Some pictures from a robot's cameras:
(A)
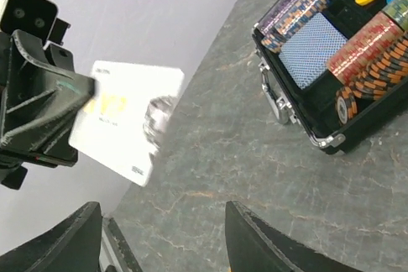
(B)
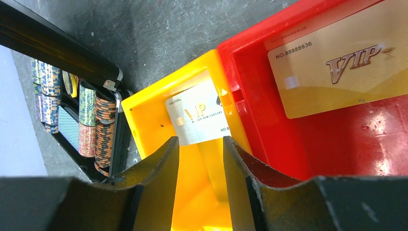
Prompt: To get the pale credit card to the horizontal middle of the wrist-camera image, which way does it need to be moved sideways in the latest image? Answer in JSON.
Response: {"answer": "left"}

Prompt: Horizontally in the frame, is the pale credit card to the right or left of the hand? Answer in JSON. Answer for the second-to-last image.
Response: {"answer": "left"}

